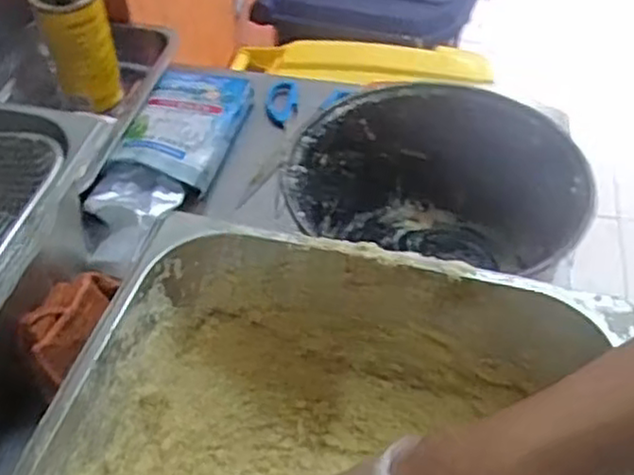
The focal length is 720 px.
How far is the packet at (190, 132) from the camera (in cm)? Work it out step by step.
Edges: (241, 76), (184, 185)
Physical size ≈ 13.4 cm
Size in the image = √((241 - 184)² + (185 - 76)²) = 123 px
Depth = focal length · physical size / size in the image = 720 · 13.4 / 123 = 78.4 cm
